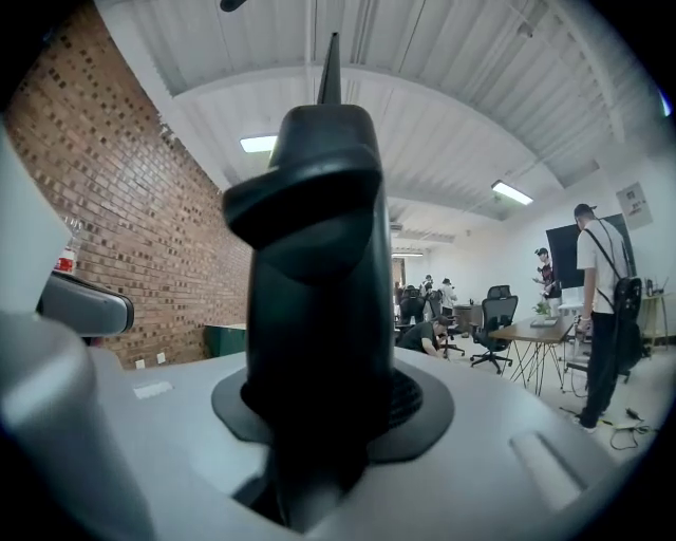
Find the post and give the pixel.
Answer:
(312, 263)

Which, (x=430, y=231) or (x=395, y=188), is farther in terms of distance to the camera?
(x=430, y=231)

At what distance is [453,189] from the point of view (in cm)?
205.9

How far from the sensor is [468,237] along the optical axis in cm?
324.3

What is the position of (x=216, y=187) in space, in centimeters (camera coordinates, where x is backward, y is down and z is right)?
(-147.4, -91.8, -140.3)

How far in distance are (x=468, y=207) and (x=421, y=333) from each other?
2.46m

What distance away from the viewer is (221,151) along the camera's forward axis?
137.6 centimetres

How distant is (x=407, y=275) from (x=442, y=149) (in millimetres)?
2881

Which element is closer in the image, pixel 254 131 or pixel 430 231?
pixel 254 131

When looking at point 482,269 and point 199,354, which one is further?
point 482,269

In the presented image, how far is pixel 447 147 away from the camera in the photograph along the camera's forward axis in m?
1.35

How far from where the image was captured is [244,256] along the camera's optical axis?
2.35 meters

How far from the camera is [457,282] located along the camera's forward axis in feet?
11.44

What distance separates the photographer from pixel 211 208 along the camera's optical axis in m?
1.46

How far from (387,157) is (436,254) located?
3.39m

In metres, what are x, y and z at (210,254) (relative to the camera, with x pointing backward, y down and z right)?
(-1.526, -0.143, -1.430)

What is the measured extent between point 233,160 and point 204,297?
1.67m

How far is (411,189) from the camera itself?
2.21m
